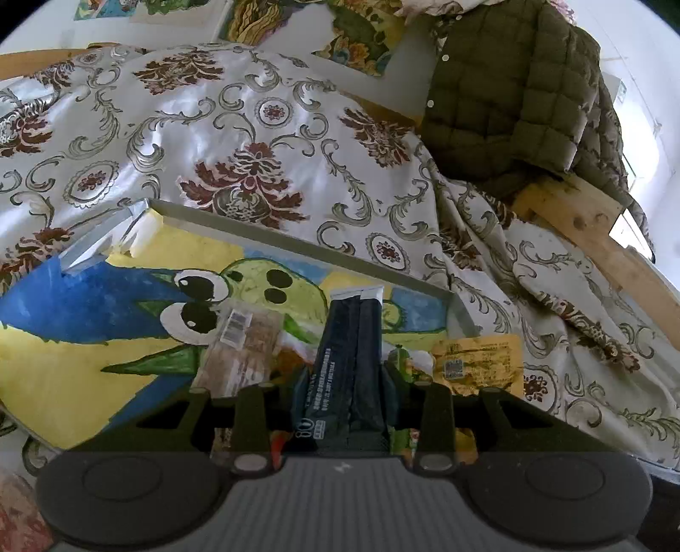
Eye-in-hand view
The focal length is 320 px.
Depth of the shallow tray near column 296, row 244 from the viewer, in centimeters? Just the number. 30.4
Looking at this photo, is the point at column 483, row 86 or the yellow packet near column 478, row 360 farther from where the picture was taken? point at column 483, row 86
What distance separates the bed cover near column 255, row 127 from the camera, in centimeters? Just the number. 41.1
In terms of distance to the camera, which is greater: the dark blue snack packet near column 350, row 360 or the olive quilted jacket near column 510, row 93? olive quilted jacket
the point at column 502, row 157 further from lens than the point at column 505, row 210
Reply YES or NO. YES
Say how far the yellow packet near column 478, row 360 is from the olive quilted jacket near column 510, row 93. Measure in centimeters. Just the number. 65.1
closest to cam between the point at column 147, row 260 and the point at column 143, row 118? point at column 147, row 260
I'm wondering how far the point at column 502, row 157 is from the dark blue snack packet near column 350, row 360. Measure in centimeters. Just the number. 63.7
